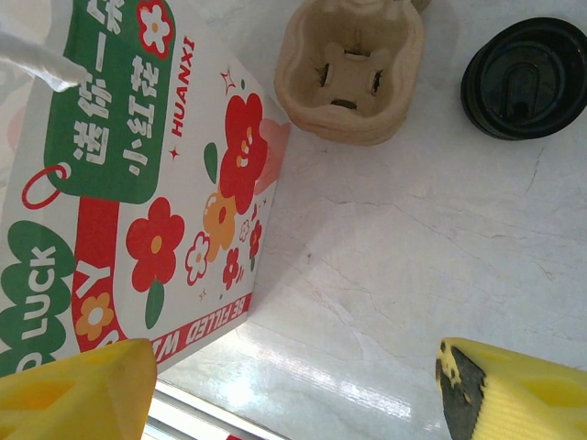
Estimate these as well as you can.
- After a horizontal flip of the picture, which one should I tell a viewer is the rightmost, the round black lid or the brown moulded-pulp cup carrier?
- The brown moulded-pulp cup carrier.
- Gust hitting the round black lid on its outward-facing side: would it move right or left in the photo?
- Left.
